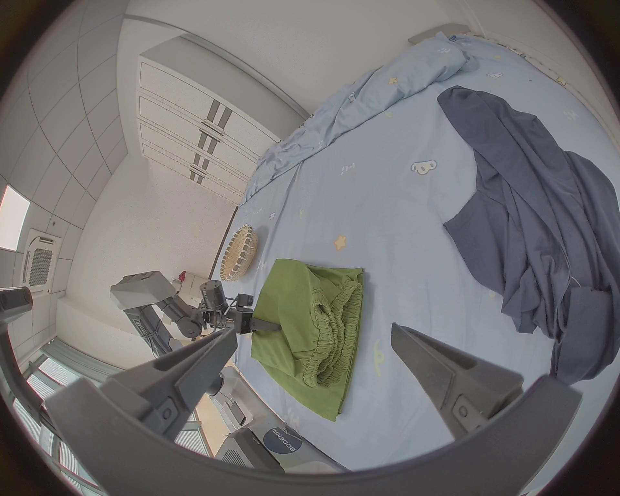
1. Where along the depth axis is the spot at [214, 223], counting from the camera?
I'd estimate 121.6 in.
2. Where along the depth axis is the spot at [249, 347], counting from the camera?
I'd estimate 18.2 in.
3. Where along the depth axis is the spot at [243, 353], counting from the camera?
I'd estimate 18.7 in.
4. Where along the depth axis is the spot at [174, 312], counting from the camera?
I'd estimate 13.2 in.
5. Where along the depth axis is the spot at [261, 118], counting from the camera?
I'd estimate 44.6 in.
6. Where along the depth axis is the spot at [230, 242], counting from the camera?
I'd estimate 32.0 in.
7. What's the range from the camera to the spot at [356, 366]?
I'd say 9.1 in.
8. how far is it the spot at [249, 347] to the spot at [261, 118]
Just about 61.1 in.
